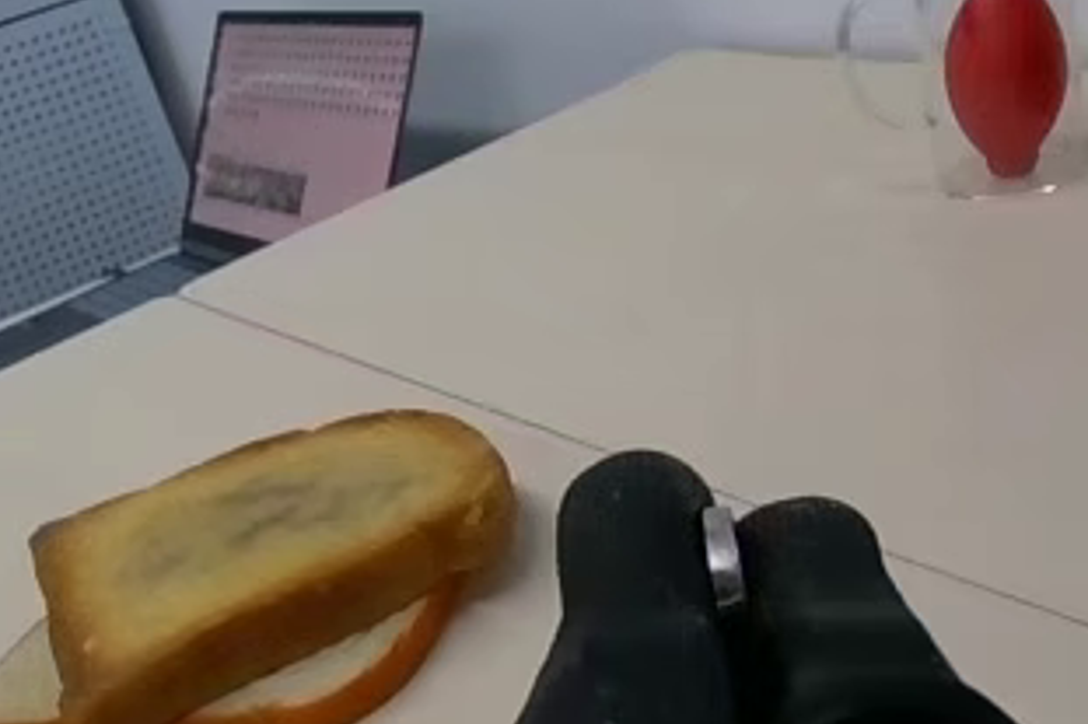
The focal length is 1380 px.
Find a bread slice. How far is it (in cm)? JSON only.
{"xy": [211, 578], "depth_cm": 38.5}
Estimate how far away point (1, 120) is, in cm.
143.8
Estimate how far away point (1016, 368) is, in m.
0.448
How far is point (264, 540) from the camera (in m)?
0.398
